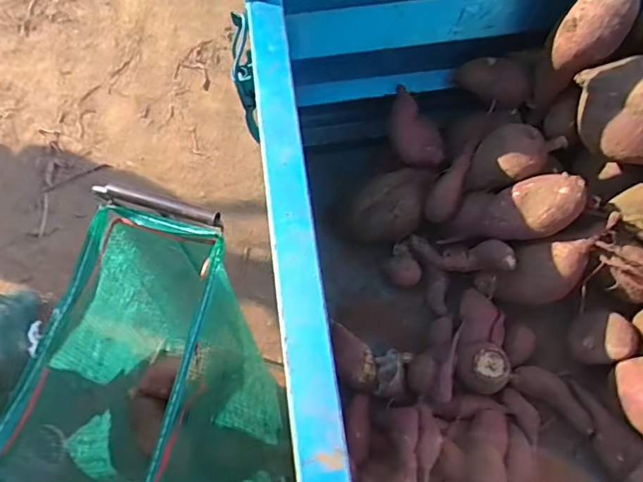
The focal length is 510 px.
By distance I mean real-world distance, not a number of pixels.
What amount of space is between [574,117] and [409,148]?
0.706 ft

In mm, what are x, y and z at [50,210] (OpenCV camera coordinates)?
(-752, -85, 1446)

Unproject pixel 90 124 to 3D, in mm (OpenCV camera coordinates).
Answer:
(-698, -353, 1574)

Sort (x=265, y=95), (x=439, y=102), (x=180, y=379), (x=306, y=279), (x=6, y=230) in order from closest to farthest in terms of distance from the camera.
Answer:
(x=306, y=279) → (x=265, y=95) → (x=180, y=379) → (x=439, y=102) → (x=6, y=230)

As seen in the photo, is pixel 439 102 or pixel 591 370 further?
pixel 439 102

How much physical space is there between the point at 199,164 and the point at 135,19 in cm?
66.4

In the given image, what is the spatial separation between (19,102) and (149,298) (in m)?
1.138

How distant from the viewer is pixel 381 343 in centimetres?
69.7

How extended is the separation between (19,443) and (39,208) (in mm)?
627

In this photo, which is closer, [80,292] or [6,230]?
[80,292]

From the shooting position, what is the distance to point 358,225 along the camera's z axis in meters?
0.709

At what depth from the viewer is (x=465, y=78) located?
2.344ft

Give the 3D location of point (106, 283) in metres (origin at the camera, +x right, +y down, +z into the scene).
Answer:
(-0.300, 0.059, 0.724)

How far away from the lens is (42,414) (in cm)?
117.2

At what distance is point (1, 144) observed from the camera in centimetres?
155.0

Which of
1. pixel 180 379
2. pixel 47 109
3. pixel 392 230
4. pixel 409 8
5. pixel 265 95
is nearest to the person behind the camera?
pixel 265 95

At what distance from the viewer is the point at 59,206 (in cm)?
145.0

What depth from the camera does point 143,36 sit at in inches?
68.40

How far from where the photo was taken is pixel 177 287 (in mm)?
920

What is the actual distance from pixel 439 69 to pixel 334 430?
53.4cm

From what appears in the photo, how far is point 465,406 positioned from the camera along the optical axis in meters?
0.624

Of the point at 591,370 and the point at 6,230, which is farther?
the point at 6,230

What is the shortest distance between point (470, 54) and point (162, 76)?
48.72 inches
